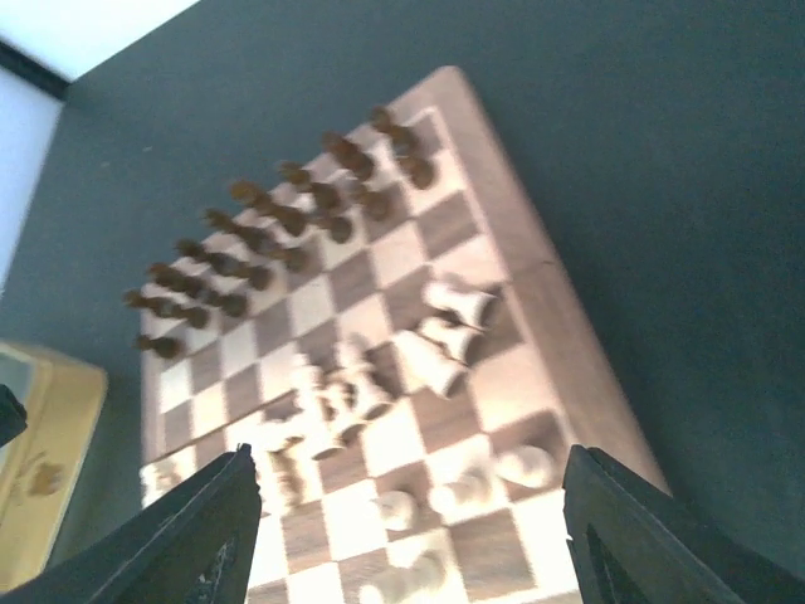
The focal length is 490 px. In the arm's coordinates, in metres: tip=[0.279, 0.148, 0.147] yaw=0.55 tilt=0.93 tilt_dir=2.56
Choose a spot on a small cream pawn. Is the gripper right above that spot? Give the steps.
Small cream pawn: pixel (526, 466)
Spot straight below the gripper: (557, 480)
Error right in the picture ≈ -0.005 m
Error up in the picture ≈ 0.005 m
Picture right, in the arm's axes = (cos(yaw), sin(yaw)) = (cos(0.55), sin(0.55)) = (0.853, 0.523)
Picture up, in the arm's axes = (-sin(yaw), cos(yaw)) = (-0.523, 0.853)
Move = error right · picture right + error up · picture up = -0.005 · (0.853, 0.523) + 0.005 · (-0.523, 0.853) = (-0.007, 0.002) m
Target = tip + move = (0.279, 0.148) + (-0.007, 0.002) = (0.272, 0.150) m
Distance to move = √((-0.007)² + 0.002²) = 0.007 m
Lined up (within 0.02 m)? 0.007 < 0.02, so yes
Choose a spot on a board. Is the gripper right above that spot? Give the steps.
Board: pixel (541, 389)
Spot straight below the gripper: (557, 480)
Error right in the picture ≈ -0.004 m
Error up in the picture ≈ 0.036 m
Picture right, in the arm's axes = (cos(yaw), sin(yaw)) = (cos(0.55), sin(0.55)) = (0.853, 0.523)
Picture up, in the arm's axes = (-sin(yaw), cos(yaw)) = (-0.523, 0.853)
Move = error right · picture right + error up · picture up = -0.004 · (0.853, 0.523) + 0.036 · (-0.523, 0.853) = (-0.022, 0.029) m
Target = tip + move = (0.279, 0.148) + (-0.022, 0.029) = (0.257, 0.177) m
Distance to move = √((-0.022)² + 0.029²) = 0.036 m
Lined up (within 0.02 m)? 0.036 ≥ 0.02, so no
